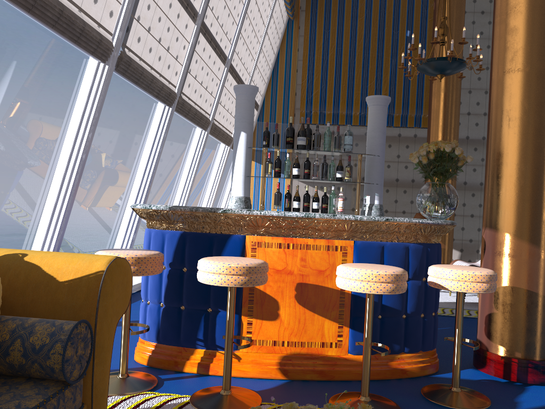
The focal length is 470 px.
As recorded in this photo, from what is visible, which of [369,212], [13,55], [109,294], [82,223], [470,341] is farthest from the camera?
[82,223]

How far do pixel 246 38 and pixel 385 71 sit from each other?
331cm

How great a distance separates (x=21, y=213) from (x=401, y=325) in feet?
74.8

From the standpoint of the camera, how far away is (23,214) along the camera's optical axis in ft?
72.1

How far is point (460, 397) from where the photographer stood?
9.06 feet

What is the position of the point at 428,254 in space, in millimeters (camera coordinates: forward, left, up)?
(3224, -998, -309)

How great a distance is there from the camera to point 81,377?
1676mm

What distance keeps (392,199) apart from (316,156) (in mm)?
5566

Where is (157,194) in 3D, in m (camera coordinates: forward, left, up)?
(27.10, 7.17, 0.88)

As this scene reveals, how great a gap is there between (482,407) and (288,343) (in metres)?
1.18

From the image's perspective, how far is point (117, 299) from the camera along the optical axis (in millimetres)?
1900

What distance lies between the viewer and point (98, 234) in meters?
24.7

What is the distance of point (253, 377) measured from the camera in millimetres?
2977

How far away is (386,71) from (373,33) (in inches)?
31.8

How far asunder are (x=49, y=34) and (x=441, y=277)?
25.3m

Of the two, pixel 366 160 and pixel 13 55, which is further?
pixel 13 55

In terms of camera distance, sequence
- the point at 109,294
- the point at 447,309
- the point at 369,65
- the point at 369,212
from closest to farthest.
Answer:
the point at 109,294
the point at 369,212
the point at 447,309
the point at 369,65

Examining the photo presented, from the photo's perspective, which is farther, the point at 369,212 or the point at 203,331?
the point at 369,212

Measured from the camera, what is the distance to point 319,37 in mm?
9497

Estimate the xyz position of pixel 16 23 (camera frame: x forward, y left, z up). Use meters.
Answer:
(21.93, 12.38, 8.63)

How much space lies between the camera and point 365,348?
261 cm

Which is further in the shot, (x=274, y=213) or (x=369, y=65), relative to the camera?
(x=369, y=65)

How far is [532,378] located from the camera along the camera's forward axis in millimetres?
3112
